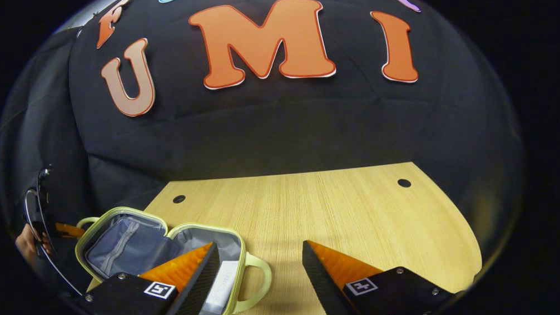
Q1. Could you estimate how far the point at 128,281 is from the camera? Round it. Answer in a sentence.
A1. It's 5 centimeters away.

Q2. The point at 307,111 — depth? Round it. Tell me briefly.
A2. About 50 centimeters.

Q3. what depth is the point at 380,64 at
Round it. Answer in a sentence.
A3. It's 40 centimeters away.

